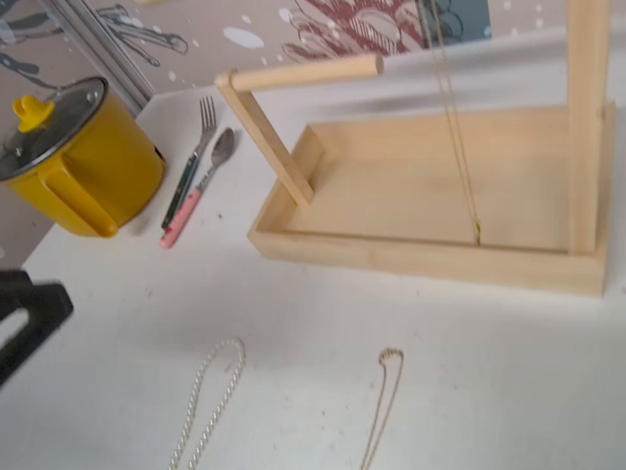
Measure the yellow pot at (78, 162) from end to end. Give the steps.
True size: about 15.8 cm
Opposite edges: (43, 213), (117, 97)
Apparent size = sqrt((117 - 43)^2 + (213 - 97)^2) = 138 px
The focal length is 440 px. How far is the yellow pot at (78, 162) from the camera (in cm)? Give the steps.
Distance = focal length * true size / apparent size = 440 * 15.8 / 138 = 50.4 cm
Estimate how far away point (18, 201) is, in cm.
66.8
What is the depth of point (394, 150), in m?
0.464
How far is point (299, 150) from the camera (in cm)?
47.4
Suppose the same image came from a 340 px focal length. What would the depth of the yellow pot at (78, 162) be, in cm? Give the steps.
Distance = focal length * true size / apparent size = 340 * 15.8 / 138 = 38.9 cm
